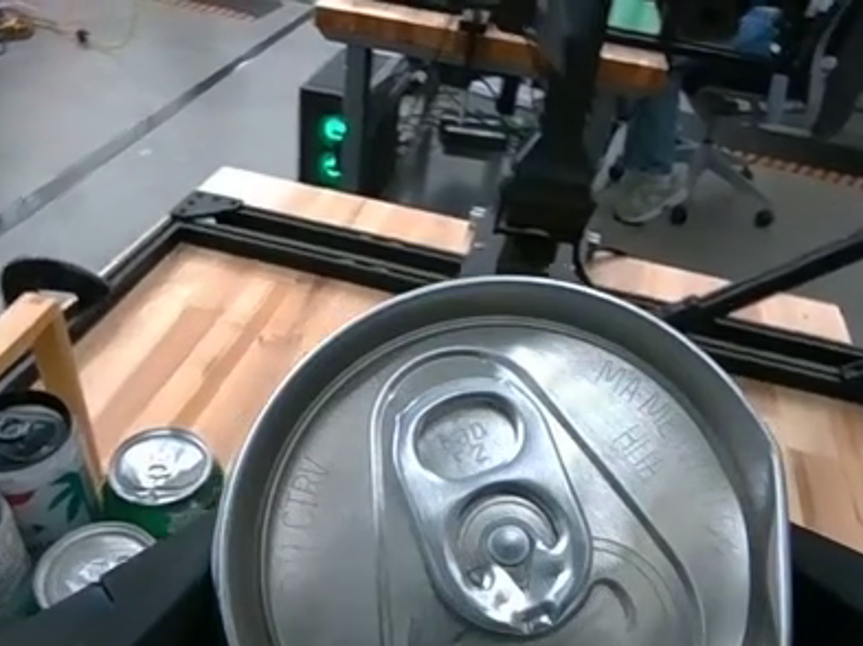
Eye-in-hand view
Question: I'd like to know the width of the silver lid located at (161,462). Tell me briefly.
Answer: The silver lid located at (161,462) has a width of 52 millimeters.

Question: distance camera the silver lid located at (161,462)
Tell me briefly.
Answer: Looking through the camera, the silver lid located at (161,462) is about 374 millimeters away.

